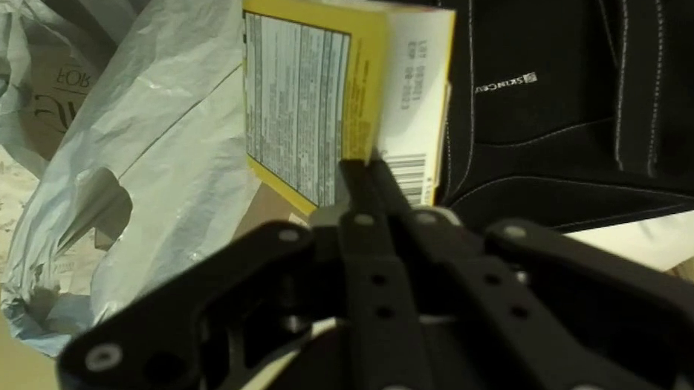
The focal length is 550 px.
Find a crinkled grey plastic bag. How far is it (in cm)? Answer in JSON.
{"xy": [151, 154], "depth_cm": 31.1}
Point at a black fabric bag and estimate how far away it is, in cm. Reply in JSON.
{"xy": [594, 140], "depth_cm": 52.1}
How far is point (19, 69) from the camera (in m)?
0.363
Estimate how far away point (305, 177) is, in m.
0.200
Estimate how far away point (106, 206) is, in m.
0.326
